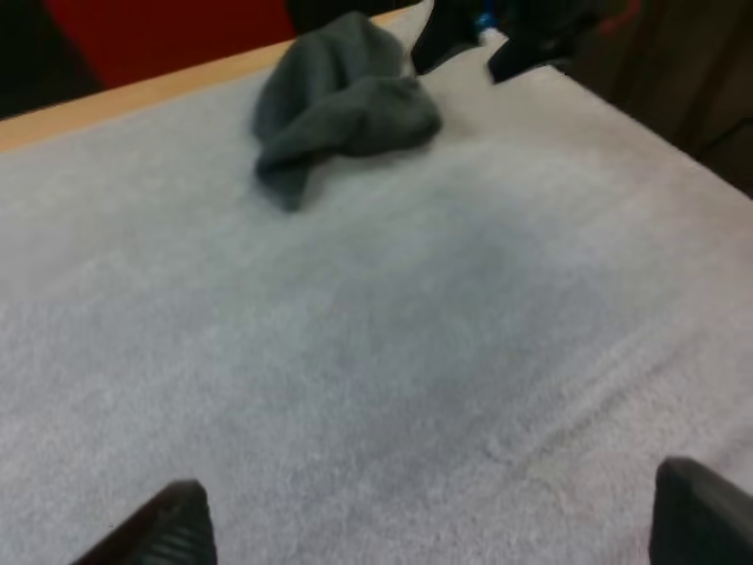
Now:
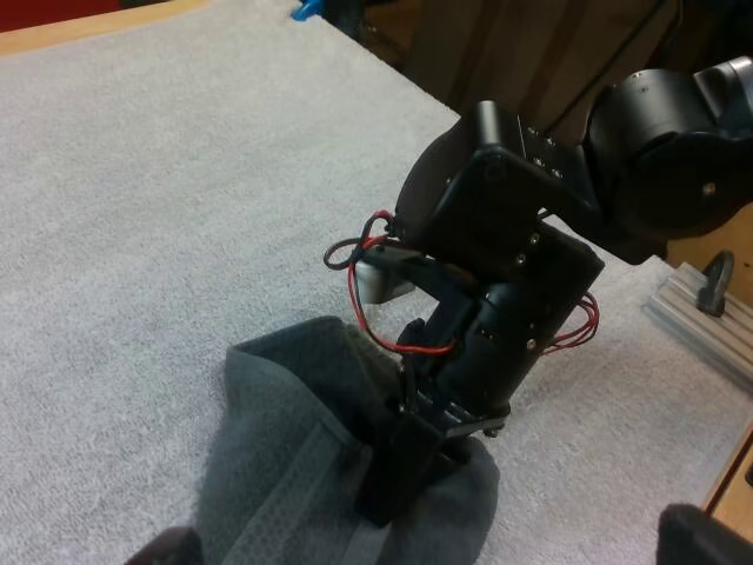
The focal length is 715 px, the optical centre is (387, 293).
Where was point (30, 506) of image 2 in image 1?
out of view
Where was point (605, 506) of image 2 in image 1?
out of view
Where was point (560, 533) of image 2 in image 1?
out of view
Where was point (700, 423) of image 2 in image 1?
out of view
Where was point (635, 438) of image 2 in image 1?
out of view
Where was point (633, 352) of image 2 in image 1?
out of view
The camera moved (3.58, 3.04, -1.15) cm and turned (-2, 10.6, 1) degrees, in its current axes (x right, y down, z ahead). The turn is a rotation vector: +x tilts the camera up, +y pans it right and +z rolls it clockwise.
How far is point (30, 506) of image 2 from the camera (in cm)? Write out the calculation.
Same point in image 1: out of view, so can't triangulate
Estimated depth: about 35.5 cm
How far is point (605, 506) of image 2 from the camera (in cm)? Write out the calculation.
Same point in image 1: out of view, so can't triangulate
Estimated depth: about 45.0 cm
